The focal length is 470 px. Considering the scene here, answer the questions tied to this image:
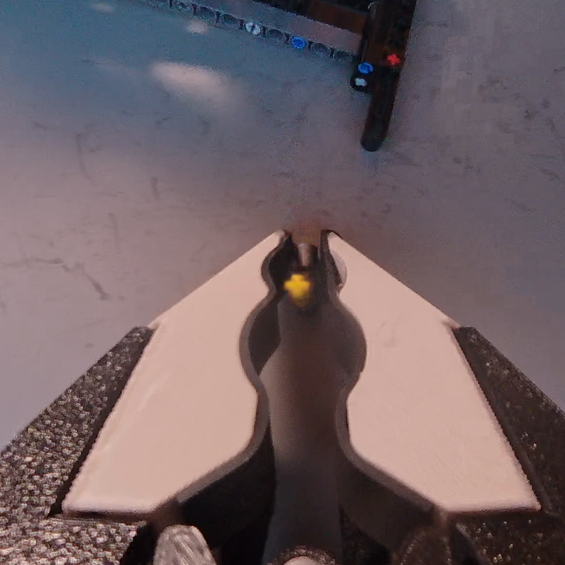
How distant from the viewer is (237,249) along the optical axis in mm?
156

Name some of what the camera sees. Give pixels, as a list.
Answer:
- yellow axle (297, 285)

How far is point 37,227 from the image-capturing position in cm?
16.0

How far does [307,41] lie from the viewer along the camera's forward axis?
16.3 cm

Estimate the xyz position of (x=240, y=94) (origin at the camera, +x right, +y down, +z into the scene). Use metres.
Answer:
(-0.013, -0.066, 0.169)

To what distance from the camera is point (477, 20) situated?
0.172m

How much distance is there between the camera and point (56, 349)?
0.493 feet

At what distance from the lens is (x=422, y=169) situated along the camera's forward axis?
0.523 feet

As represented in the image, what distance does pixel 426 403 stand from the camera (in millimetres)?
78

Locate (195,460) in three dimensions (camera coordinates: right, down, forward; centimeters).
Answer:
(-1.2, 2.7, 7.1)

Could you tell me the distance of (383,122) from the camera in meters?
0.154
